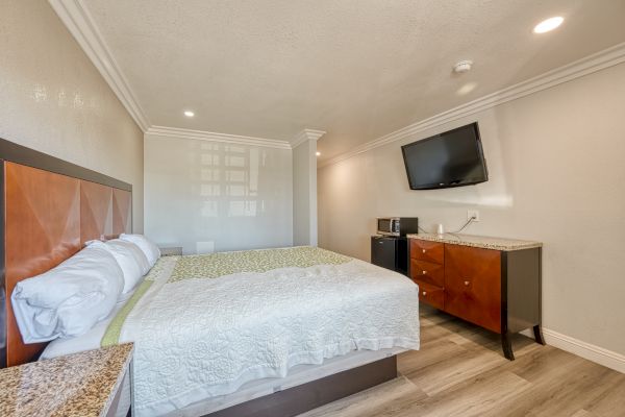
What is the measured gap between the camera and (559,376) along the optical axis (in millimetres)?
1765

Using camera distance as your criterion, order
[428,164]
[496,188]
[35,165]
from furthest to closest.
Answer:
[428,164] > [496,188] > [35,165]

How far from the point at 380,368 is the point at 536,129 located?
8.33 feet

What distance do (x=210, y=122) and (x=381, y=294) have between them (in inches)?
121

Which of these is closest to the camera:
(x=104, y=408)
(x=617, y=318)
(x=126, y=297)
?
(x=104, y=408)

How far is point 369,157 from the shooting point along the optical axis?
4340mm

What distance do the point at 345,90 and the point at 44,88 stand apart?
2170 mm

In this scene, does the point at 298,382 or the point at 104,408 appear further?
the point at 298,382

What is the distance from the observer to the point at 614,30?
162 centimetres

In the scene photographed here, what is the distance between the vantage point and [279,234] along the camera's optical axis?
4266 millimetres

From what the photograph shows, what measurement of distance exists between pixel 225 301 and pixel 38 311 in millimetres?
737

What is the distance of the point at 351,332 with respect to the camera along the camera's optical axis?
1483 millimetres

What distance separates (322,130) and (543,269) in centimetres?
298

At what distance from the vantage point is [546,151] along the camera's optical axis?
2.19m

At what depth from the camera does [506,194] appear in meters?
2.45

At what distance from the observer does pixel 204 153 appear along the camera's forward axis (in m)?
3.79

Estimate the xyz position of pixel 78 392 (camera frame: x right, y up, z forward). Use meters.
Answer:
(-0.69, -0.54, 0.70)

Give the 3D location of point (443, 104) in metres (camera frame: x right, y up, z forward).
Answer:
(1.51, 1.20, 2.77)

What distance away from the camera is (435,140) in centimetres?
286

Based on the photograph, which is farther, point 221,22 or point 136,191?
point 136,191

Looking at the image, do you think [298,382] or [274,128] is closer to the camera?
[298,382]

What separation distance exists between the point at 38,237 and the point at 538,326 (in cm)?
363

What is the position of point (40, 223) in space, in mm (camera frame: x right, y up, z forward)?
(-1286, -71, 1131)
